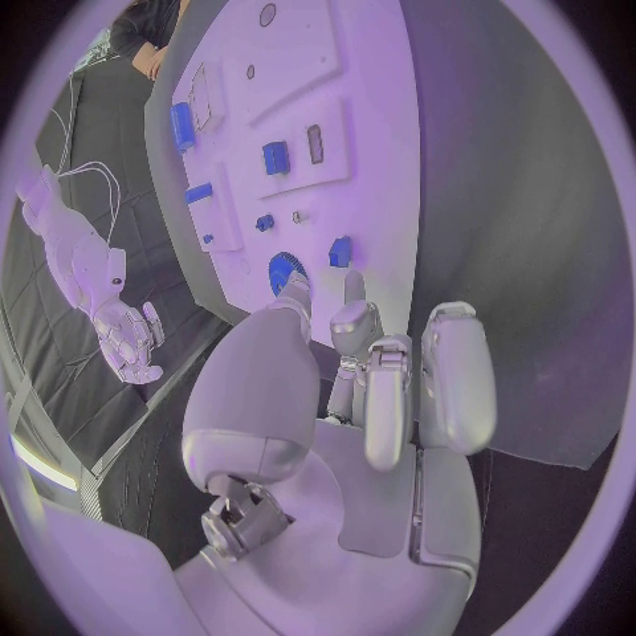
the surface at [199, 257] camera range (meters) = 0.41
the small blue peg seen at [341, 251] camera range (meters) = 0.14
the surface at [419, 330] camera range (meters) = 0.16
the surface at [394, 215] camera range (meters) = 0.12
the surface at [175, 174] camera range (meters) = 0.29
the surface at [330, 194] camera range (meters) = 0.14
